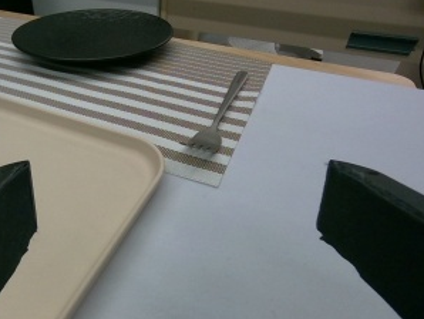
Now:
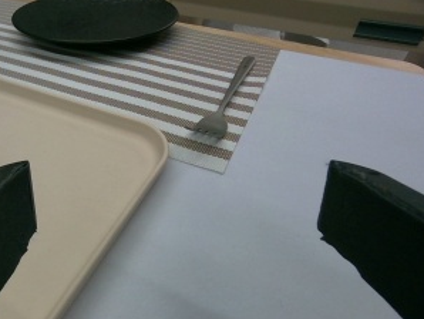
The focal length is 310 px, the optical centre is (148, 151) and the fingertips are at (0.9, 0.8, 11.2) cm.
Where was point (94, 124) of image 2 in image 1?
[92, 140]
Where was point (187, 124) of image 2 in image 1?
[182, 139]
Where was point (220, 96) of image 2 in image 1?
[214, 111]
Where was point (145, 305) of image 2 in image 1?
[145, 316]
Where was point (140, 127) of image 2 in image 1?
[136, 143]
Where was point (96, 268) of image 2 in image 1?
[96, 280]
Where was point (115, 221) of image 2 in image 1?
[114, 235]
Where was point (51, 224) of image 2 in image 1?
[51, 237]
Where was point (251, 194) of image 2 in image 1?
[245, 206]
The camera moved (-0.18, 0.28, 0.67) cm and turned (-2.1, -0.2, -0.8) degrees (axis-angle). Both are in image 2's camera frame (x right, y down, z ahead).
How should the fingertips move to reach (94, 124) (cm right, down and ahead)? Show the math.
Same point in image 1: (92, 140)
Lens distortion: small
With the camera's turn undone = (92, 140) rotated by (2.1, 0.2, 0.8) degrees = (93, 128)
Disparity in y = 128 - 124 = 4 px, too small to triangulate
Estimated depth ≈ 23.8 cm
Right of the camera = (x - centre x) · depth / focal length = (94 - 148) · 23.8 / 310 = -4.1 cm
Down from the camera = (y - centre y) · depth / focal length = (124 - 151) · 23.8 / 310 = -2.1 cm
From the fingertips = (right, down, depth) - fingertips = (-4.1, -2.1, 23.8) - (0.9, 0.8, 11.2) = (-5.0, -2.9, 12.6) cm
If I closed now, would that point be between the fingertips? no
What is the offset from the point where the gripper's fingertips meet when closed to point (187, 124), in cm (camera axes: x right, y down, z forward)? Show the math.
Same point in image 1: (182, 139)
Lens distortion: small
With the camera's turn undone = (182, 139) rotated by (2.1, 0.2, 0.8) degrees = (183, 128)
Disparity in x = 183 - 187 = -4 px, too small to triangulate
Estimated depth ≈ 24.6 cm
Right of the camera = (x - centre x) · depth / focal length = (187 - 148) · 24.6 / 310 = 3.1 cm
Down from the camera = (y - centre y) · depth / focal length = (124 - 151) · 24.6 / 310 = -2.1 cm
From the fingertips = (right, down, depth) - fingertips = (3.1, -2.1, 24.6) - (0.9, 0.8, 11.2) = (2.2, -2.9, 13.4) cm
If I closed now, would that point be between the fingertips? no
